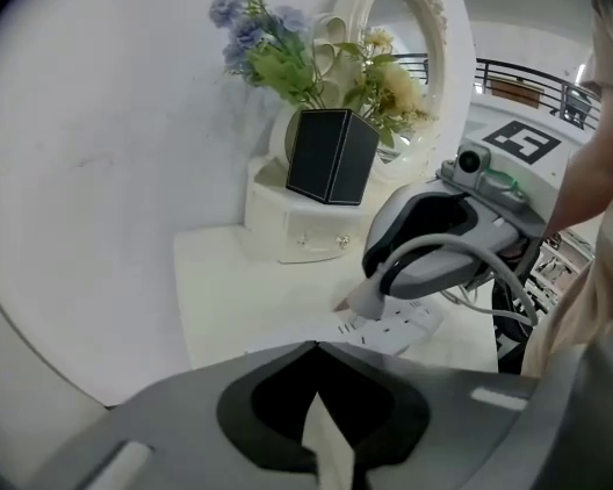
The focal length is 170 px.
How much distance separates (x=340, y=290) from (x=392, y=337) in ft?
0.304

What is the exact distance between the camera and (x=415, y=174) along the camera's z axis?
59.1cm

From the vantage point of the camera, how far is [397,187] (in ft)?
1.793

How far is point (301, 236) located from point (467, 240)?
0.186 m

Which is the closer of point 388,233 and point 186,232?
point 388,233

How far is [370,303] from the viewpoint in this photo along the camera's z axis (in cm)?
11.2

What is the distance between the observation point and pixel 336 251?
10.99 inches

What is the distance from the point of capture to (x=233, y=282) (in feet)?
0.694

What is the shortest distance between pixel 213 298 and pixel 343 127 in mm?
250

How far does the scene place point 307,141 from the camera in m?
0.229

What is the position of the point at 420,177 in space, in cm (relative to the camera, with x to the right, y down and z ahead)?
(47.5, -29.5, 63.2)

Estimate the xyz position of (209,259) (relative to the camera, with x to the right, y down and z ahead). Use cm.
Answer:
(-14.4, 2.0, 24.3)

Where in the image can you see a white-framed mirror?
[392,33]

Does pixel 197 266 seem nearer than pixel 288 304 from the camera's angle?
No

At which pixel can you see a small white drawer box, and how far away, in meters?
[301,224], 0.226 meters

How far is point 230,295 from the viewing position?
190mm

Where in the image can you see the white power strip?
(392,328)

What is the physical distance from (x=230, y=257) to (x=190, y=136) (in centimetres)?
20.3

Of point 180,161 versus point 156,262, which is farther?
point 156,262

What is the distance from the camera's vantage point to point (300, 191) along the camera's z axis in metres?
0.256
